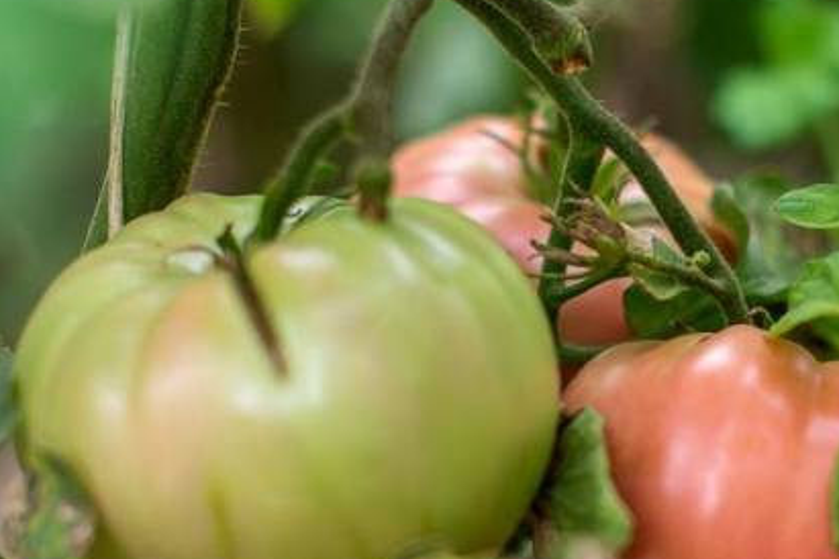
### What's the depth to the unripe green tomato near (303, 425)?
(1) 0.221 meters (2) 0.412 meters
(2)

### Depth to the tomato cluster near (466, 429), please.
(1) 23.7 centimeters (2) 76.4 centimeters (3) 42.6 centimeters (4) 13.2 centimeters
(3)

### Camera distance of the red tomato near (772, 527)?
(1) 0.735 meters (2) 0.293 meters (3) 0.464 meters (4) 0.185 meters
(3)

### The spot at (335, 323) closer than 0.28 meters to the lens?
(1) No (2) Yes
(1)

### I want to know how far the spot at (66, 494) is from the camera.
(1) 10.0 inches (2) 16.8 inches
(2)

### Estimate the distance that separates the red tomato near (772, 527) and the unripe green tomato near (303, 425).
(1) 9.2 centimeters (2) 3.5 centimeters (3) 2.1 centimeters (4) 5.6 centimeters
(1)

